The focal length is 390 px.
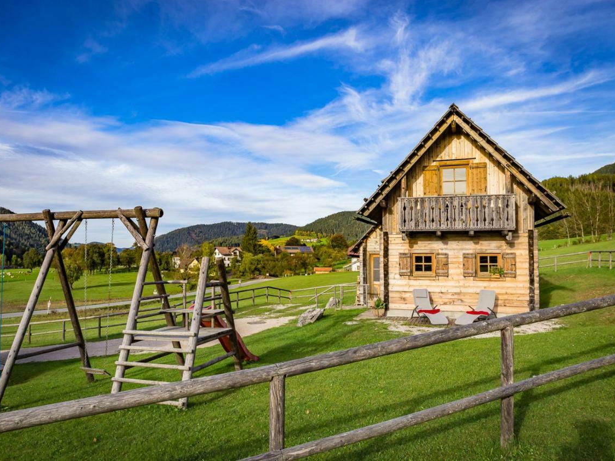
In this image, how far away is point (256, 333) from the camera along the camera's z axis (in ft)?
53.8

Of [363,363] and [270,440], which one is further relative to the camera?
[363,363]

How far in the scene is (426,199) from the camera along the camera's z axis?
1669cm

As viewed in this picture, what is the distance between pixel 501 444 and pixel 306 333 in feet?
34.3

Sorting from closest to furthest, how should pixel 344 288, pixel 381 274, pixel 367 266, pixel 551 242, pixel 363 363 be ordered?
pixel 363 363 < pixel 381 274 < pixel 367 266 < pixel 344 288 < pixel 551 242

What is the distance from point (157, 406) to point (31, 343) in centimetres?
1669

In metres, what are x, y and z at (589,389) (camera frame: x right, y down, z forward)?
(4.09, 2.30, 5.70)

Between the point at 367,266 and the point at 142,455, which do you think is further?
the point at 367,266

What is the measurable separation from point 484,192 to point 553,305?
6.27 metres

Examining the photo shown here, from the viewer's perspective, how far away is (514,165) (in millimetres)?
16067

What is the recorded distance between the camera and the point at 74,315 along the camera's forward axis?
9440mm

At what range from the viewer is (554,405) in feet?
17.3

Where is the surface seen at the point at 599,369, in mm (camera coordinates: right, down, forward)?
(4960, 2360, 6681)

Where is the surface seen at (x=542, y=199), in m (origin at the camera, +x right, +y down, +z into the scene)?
(9.41, -1.24, 15.74)

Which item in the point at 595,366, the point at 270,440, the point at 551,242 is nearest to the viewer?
the point at 270,440

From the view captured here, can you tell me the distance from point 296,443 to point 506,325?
2.89 metres

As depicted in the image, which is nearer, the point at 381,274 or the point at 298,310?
the point at 381,274

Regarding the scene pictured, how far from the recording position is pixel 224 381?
302 cm

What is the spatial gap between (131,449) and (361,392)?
3654 millimetres

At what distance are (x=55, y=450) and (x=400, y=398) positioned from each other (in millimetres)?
4964

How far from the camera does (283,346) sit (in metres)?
12.6

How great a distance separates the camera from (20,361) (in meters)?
14.9

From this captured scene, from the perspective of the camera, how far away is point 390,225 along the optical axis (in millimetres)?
17957
